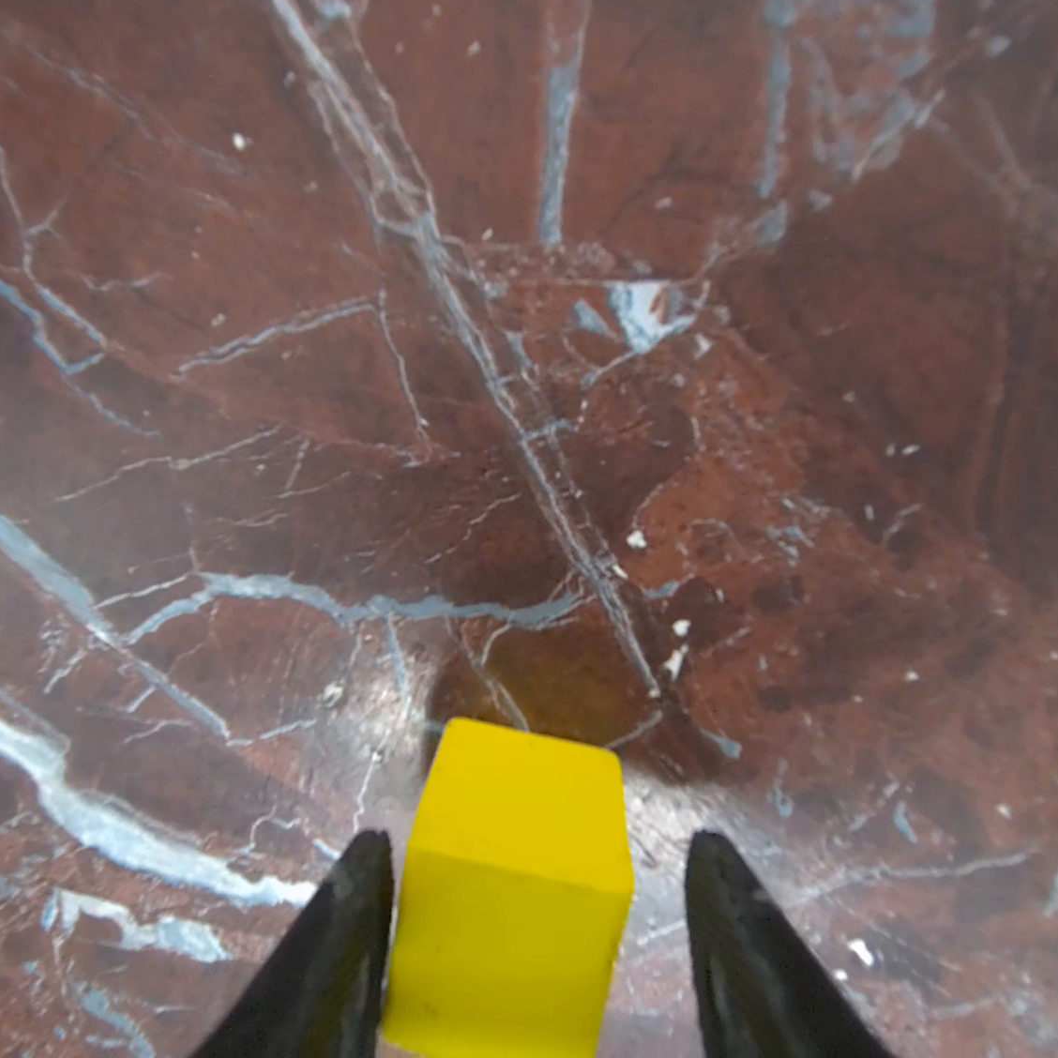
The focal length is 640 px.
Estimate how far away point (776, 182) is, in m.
0.09
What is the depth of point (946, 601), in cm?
10.0
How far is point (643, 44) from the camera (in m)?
0.09
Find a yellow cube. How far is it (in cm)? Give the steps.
Location: (520, 880)
Endpoints: (402, 878), (622, 926)
Apparent span = √((622 − 402)² + (926 − 878)²) = 225 px
True span ≈ 2.9 cm
Distance from the camera = focal length × true span ÷ apparent span = 640 × 2.9 ÷ 225 = 8.2 cm
